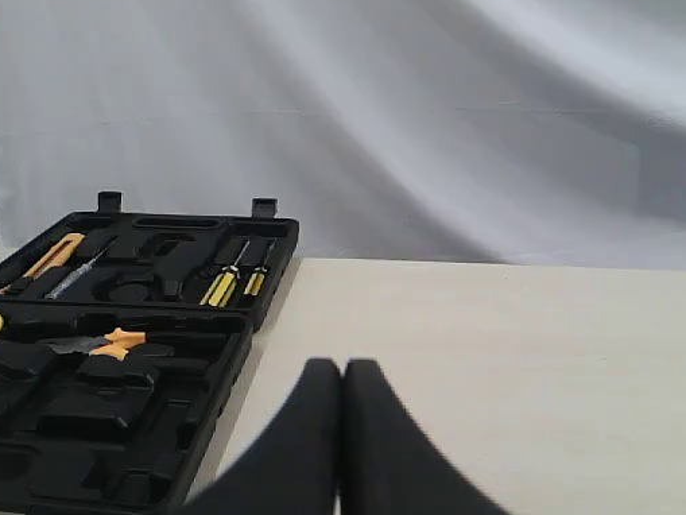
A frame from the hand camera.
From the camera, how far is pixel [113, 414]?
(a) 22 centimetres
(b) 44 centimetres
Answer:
(b) 44 centimetres
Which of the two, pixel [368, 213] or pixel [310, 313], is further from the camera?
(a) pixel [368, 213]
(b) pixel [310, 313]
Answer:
(a) pixel [368, 213]
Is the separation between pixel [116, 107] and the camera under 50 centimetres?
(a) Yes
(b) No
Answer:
(b) No
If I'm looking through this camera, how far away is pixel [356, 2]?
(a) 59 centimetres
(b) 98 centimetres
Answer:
(b) 98 centimetres
